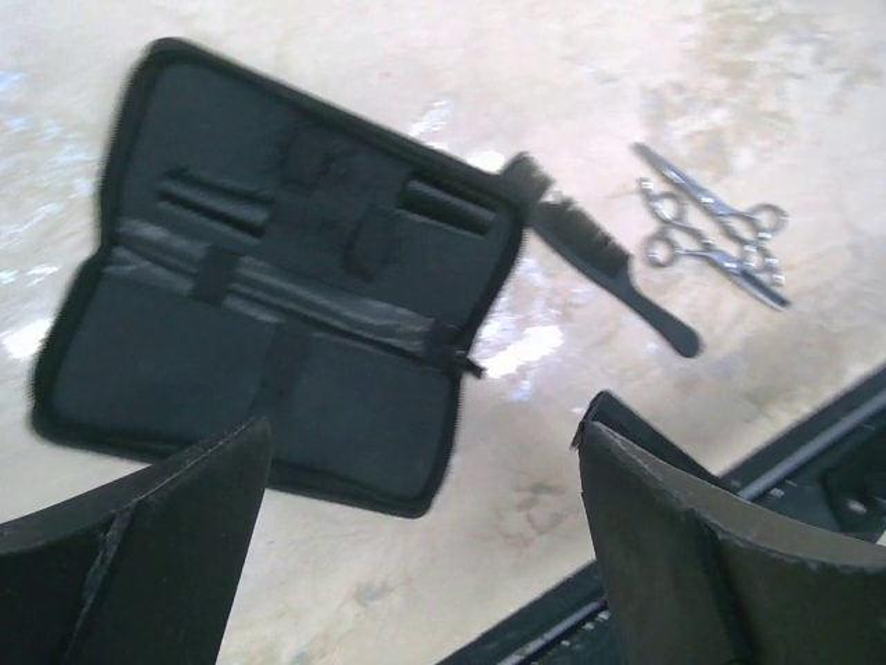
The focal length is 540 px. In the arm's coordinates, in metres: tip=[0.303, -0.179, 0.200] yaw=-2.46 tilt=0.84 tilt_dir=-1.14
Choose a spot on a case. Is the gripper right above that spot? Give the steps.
Case: pixel (299, 266)
Spot straight below the gripper: (351, 368)
Offset right in the picture ≈ -0.030 m
Offset up in the picture ≈ 0.059 m
Picture right, in the arm's axes = (cos(yaw), sin(yaw)) = (cos(-2.46), sin(-2.46)) = (-0.777, -0.630)
Picture up, in the arm's axes = (-sin(yaw), cos(yaw)) = (0.630, -0.777)
Move = offset right × picture right + offset up × picture up = -0.030 × (-0.777, -0.630) + 0.059 × (0.630, -0.777) = (0.060, -0.027) m
New position = tip + move = (0.303, -0.179) + (0.060, -0.027) = (0.363, -0.206) m
Length of the move = √(0.060² + (-0.027)²) = 0.066 m
Lined up (within 0.02 m)? 0.066 ≥ 0.02, so no
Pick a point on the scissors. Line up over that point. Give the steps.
Scissors: pixel (767, 220)
Spot straight below the gripper: (351, 368)
Offset right in the picture ≈ 0.328 m
Offset up in the picture ≈ 0.111 m
Picture right, in the arm's axes = (cos(yaw), sin(yaw)) = (cos(-2.46), sin(-2.46)) = (-0.777, -0.630)
Picture up, in the arm's axes = (-sin(yaw), cos(yaw)) = (0.630, -0.777)
Move = offset right × picture right + offset up × picture up = 0.328 × (-0.777, -0.630) + 0.111 × (0.630, -0.777) = (-0.185, -0.293) m
New position = tip + move = (0.303, -0.179) + (-0.185, -0.293) = (0.118, -0.472) m
Length of the move = √((-0.185)² + (-0.293)²) = 0.347 m
Lined up to begin with (within 0.02 m)? 0.347 ≥ 0.02, so no
